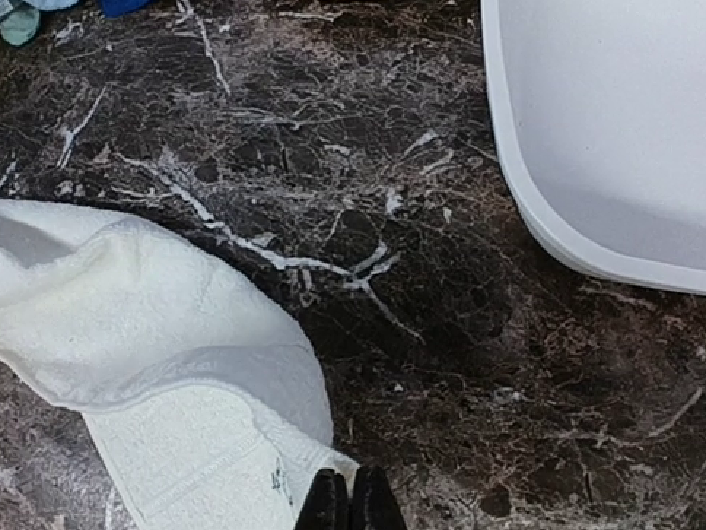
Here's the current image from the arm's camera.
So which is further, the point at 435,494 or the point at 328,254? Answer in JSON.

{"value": "point at 328,254"}

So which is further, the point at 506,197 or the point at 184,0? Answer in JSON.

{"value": "point at 184,0"}

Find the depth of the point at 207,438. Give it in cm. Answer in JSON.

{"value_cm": 24.5}

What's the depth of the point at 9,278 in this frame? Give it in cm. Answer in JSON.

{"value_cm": 24.5}

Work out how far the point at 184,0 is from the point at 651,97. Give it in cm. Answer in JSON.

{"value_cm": 34.8}

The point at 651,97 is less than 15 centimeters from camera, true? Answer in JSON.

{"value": false}

